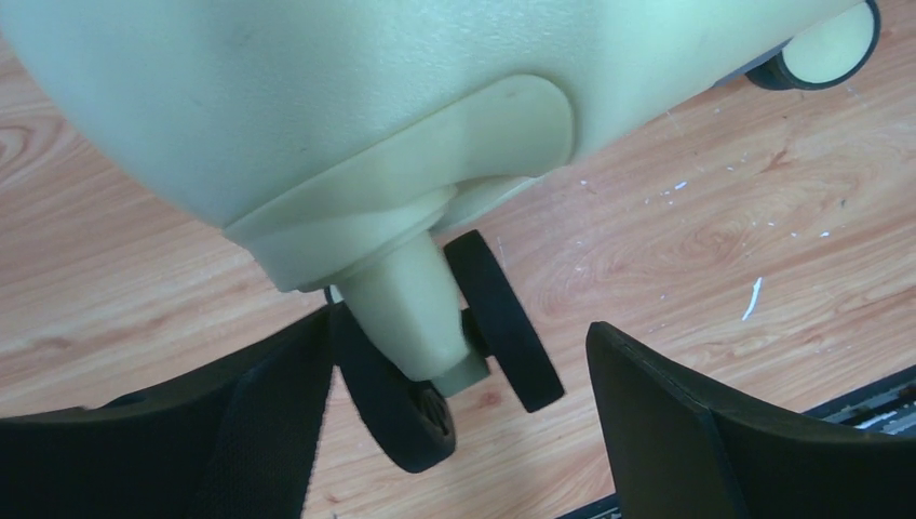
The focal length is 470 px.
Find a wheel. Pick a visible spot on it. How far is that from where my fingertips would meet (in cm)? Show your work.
Where the fingertips would meet: pixel (464, 322), depth ≈ 14.9 cm
Wheel: pixel (500, 332), depth ≈ 12.5 cm
Forward = object depth - fingertip depth = 12.5 - 14.9 = -2.4 cm
Right of the fingertips ≈ 1.0 cm
Down from the fingertips ≈ 0.0 cm
Distance = sqrt(forward^2 + right^2 + down^2) = sqrt((-2.4)^2 + 1.0^2 + 0.0^2) = 2.6 cm
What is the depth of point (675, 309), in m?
0.336
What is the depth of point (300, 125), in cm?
8.6
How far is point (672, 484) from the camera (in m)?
0.090
